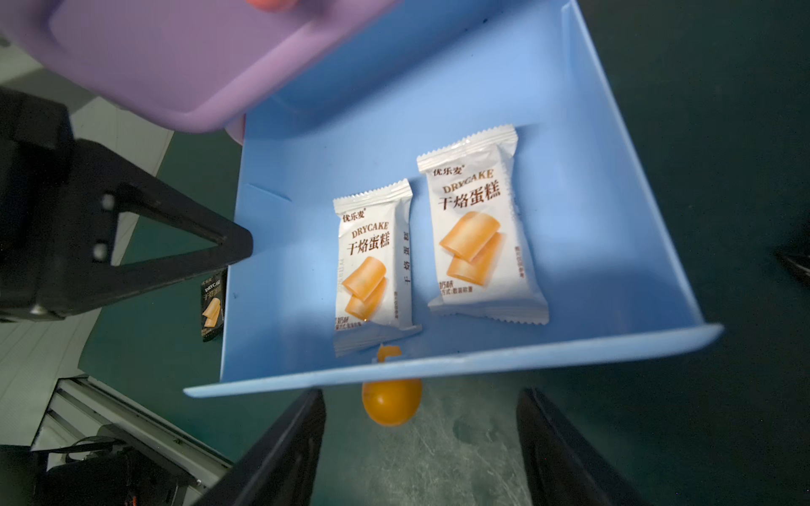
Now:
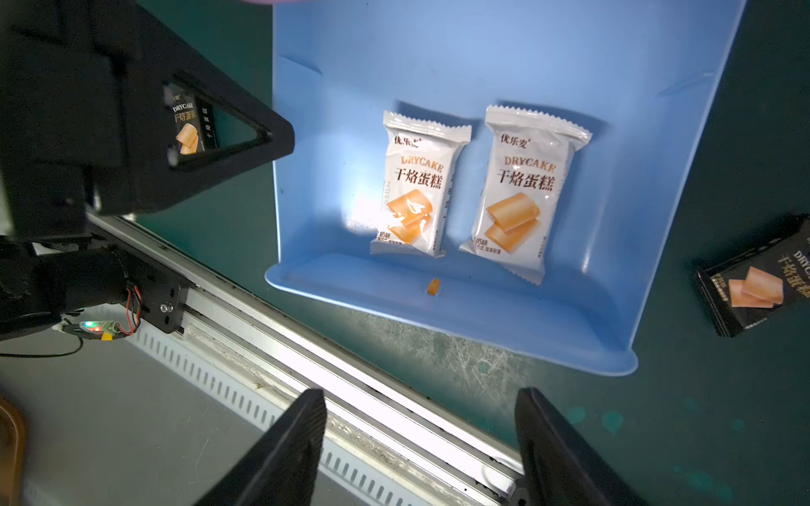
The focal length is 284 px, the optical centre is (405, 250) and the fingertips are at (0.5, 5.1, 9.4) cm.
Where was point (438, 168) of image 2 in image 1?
[385, 226]
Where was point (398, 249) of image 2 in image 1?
[364, 338]
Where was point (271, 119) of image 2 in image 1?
[227, 227]
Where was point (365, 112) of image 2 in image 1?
[324, 216]
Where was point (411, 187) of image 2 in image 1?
[363, 256]
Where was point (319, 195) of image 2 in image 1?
[283, 304]
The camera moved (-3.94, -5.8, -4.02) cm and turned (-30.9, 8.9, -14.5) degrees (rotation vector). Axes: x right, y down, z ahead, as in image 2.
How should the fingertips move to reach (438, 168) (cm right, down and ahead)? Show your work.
Match in image 1: (385, 226)
Lens distortion: small
With the camera's turn undone = (385, 226) rotated by (30.9, -8.9, 14.5) degrees = (361, 32)
Shift in y = 32 - 168 = -136 px
Pixels from centre = 32 - 250 = -218 px
Depth = (focal length * move down - pixels from centre * move ahead) / shift = (284 * (-5.8) - (-218) * (-4.02)) / (-136) = (-1647.2 - 876.36) / (-136) = -2523.56 / (-136) = 18.6 cm
Right of the camera ≈ 2.2 cm
Down from the camera ≈ -5.0 cm
Offset = (right, down, depth) - fingertips = (2.2, -5.0, 18.6) - (0.5, 5.1, 9.4) = (1.7, -10.1, 9.2) cm
Between the fingers? no
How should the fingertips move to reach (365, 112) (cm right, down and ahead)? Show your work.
Match in image 1: (324, 216)
Lens distortion: small
With the camera's turn undone = (324, 216) rotated by (30.9, -8.9, 14.5) degrees = (281, -15)
Shift in y = -15 - 112 = -127 px
Pixels from centre = -15 - 250 = -265 px
Depth = (focal length * move down - pixels from centre * move ahead) / shift = (284 * (-5.8) - (-265) * (-4.02)) / (-127) = (-1647.2 - 1065.3) / (-127) = -2712.5 / (-127) = 21.4 cm
Right of the camera ≈ -3.0 cm
Down from the camera ≈ -9.7 cm
Offset = (right, down, depth) - fingertips = (-3.0, -9.7, 21.4) - (0.5, 5.1, 9.4) = (-3.5, -14.8, 12.0) cm
Between the fingers? no
